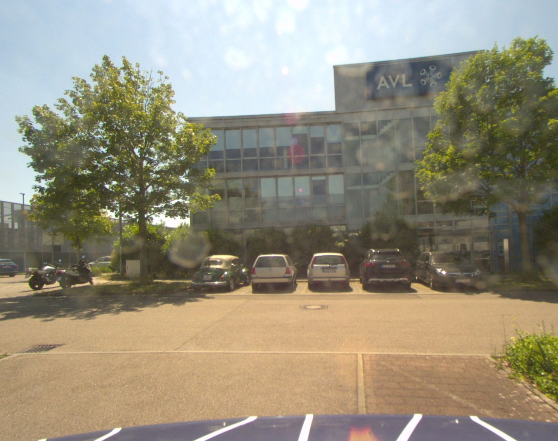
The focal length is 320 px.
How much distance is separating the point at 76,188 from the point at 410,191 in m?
22.7

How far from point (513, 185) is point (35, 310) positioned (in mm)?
16561

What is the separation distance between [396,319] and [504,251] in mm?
13372

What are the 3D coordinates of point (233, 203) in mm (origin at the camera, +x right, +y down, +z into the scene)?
(-3041, -1134, 23389)

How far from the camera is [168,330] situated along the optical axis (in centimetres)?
733

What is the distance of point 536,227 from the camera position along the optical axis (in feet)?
63.3

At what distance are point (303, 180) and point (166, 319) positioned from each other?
16306 mm

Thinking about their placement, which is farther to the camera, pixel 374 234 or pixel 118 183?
pixel 374 234

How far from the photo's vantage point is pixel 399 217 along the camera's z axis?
70.4ft

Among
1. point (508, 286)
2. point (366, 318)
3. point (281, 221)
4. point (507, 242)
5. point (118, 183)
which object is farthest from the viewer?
point (281, 221)

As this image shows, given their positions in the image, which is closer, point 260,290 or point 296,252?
point 260,290

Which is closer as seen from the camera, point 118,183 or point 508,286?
point 508,286

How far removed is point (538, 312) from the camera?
312 inches

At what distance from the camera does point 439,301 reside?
990 centimetres

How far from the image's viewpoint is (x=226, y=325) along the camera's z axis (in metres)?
7.65

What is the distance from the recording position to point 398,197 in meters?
21.6

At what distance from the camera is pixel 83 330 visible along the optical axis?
7595 mm

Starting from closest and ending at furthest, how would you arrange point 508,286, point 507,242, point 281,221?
point 508,286, point 507,242, point 281,221

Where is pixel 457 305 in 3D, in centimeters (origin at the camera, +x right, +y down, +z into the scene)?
(547, 256, 904)

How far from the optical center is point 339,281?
12084 millimetres

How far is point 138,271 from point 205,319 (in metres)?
12.0

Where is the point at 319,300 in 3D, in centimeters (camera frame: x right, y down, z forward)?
(147, 279, 1093)

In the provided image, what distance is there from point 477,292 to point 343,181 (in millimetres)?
12998
